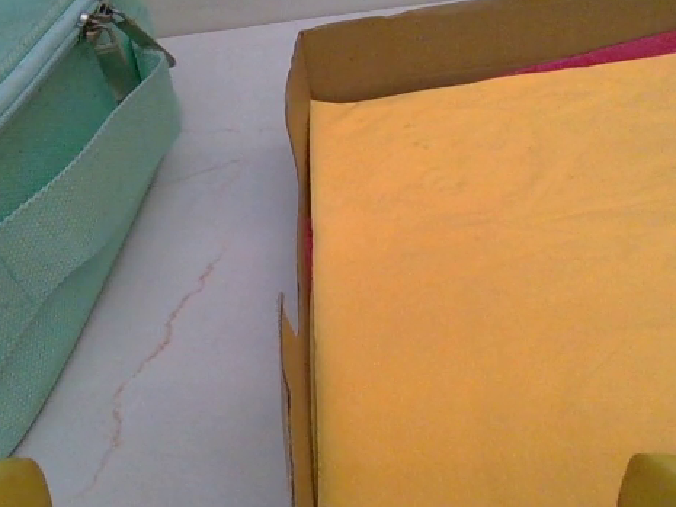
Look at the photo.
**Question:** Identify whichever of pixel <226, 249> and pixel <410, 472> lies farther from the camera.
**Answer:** pixel <226, 249>

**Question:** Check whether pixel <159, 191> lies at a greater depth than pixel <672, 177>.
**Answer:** Yes.

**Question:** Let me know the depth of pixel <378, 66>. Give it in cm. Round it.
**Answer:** 25

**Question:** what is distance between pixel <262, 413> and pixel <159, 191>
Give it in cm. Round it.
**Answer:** 14

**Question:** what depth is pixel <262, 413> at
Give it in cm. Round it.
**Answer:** 18

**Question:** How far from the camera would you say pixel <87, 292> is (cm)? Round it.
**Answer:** 21

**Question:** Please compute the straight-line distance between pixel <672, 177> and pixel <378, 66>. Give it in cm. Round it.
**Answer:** 13

